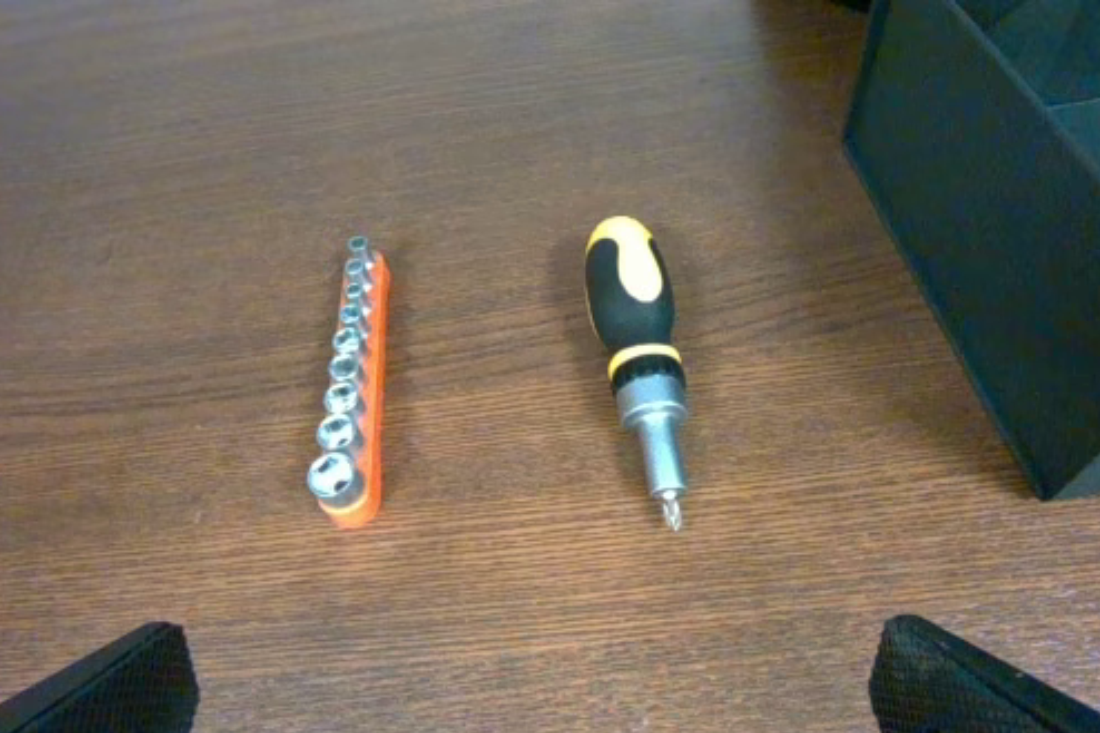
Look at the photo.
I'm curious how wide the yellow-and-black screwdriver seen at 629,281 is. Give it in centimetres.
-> 2.2 cm.
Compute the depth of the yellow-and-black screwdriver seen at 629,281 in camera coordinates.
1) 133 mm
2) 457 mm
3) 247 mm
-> 3)
